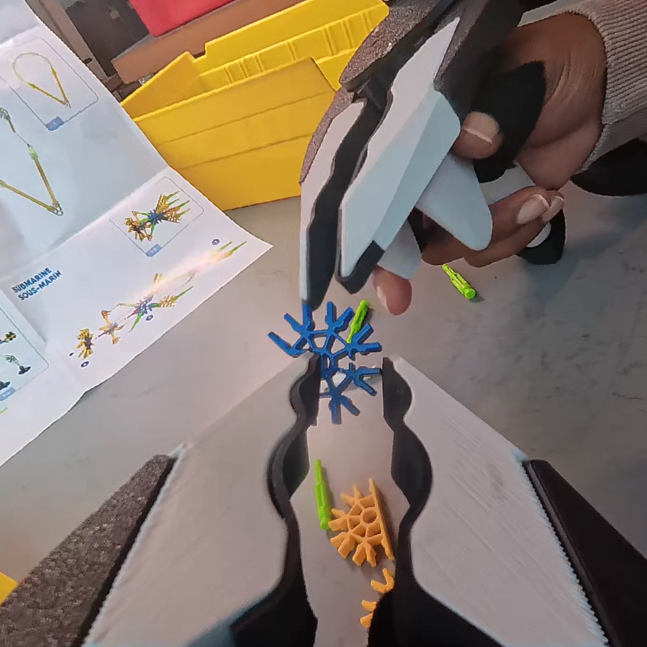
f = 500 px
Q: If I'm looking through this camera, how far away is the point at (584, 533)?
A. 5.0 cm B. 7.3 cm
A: B
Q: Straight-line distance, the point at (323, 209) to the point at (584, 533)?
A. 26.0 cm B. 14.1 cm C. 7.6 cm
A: B
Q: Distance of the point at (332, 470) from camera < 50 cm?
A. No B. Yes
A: B
